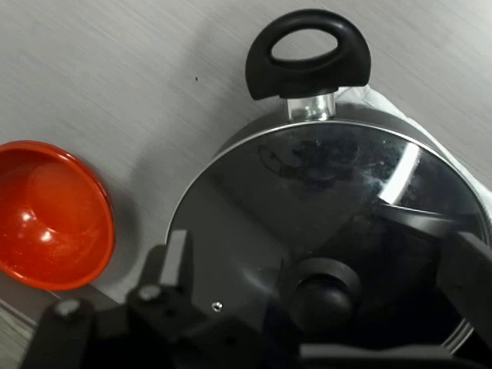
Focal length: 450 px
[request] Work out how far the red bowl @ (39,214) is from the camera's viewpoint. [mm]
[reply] about 509 mm
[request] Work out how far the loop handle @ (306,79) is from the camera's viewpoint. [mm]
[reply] about 302 mm
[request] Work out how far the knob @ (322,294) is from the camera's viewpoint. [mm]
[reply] about 305 mm
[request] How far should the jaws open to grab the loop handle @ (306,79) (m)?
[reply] about 0.055 m
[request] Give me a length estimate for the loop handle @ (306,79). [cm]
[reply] about 7.9 cm
